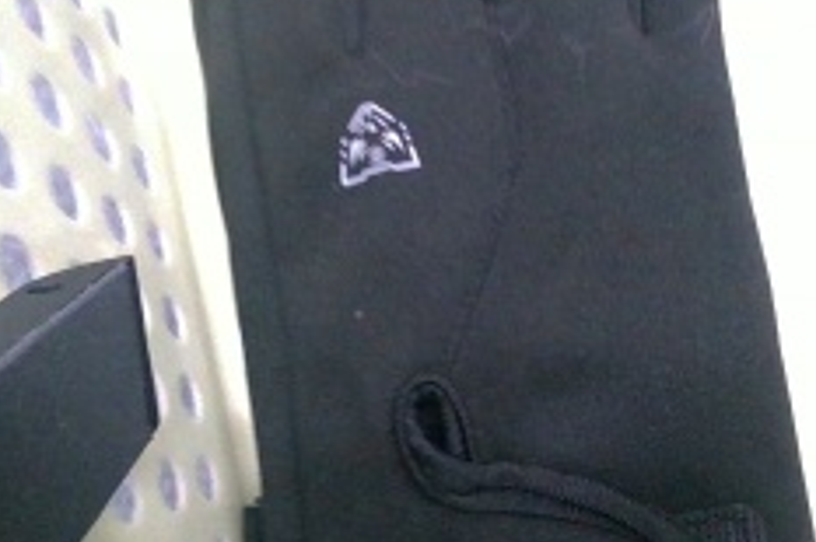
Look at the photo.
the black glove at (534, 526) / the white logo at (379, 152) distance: 7 centimetres
